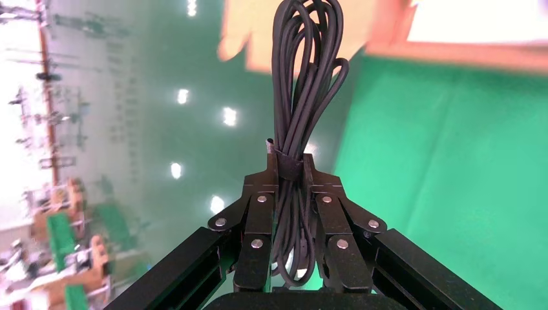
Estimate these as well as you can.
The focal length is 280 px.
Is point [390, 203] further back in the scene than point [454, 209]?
Yes
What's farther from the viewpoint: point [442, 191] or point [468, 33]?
Point [442, 191]
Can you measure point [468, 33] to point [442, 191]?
15.3 centimeters
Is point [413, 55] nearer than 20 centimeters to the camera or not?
No
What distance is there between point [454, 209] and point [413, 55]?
16.3 centimeters
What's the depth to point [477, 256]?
27.8 centimeters
